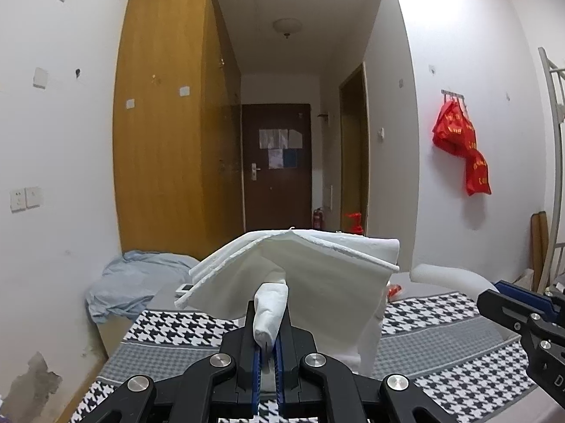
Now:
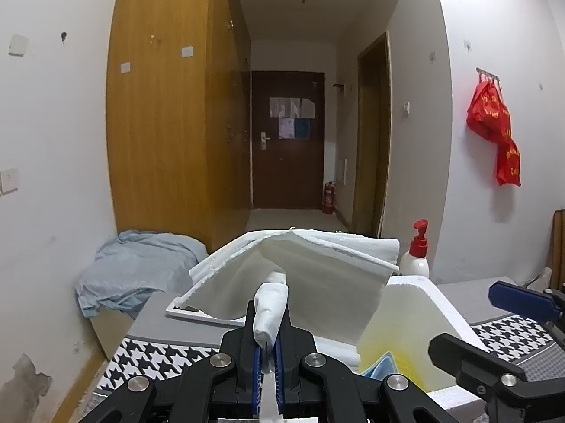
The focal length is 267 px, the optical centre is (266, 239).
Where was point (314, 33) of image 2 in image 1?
[299, 66]
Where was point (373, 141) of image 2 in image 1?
[355, 166]
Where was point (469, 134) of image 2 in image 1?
[436, 151]
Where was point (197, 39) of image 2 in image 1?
[193, 79]
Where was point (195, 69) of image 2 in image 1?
[191, 106]
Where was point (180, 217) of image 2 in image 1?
[179, 239]
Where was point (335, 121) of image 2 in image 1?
[321, 150]
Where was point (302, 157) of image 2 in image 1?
[291, 185]
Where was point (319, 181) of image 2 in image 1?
[308, 208]
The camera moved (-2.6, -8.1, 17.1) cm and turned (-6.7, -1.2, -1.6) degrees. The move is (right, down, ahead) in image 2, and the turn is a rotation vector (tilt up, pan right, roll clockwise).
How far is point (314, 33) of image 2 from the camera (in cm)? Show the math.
In image 1: (299, 66)
Lens distortion: too large to triangulate
Estimated depth ≈ 271.4 cm
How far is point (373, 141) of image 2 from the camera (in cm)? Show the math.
In image 1: (355, 166)
Lens distortion: too large to triangulate
Estimated depth ≈ 243.3 cm
